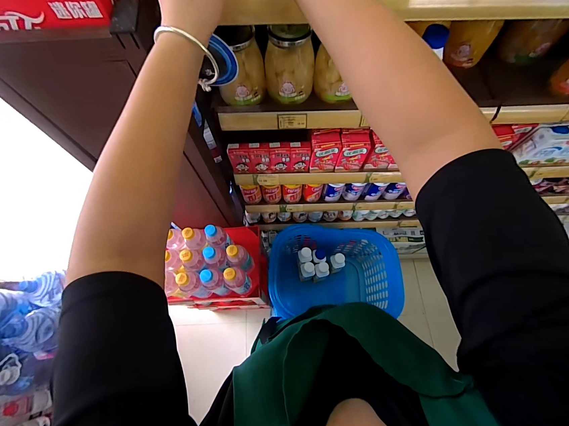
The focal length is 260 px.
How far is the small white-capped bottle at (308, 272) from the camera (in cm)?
100.5
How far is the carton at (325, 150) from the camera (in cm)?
65.9
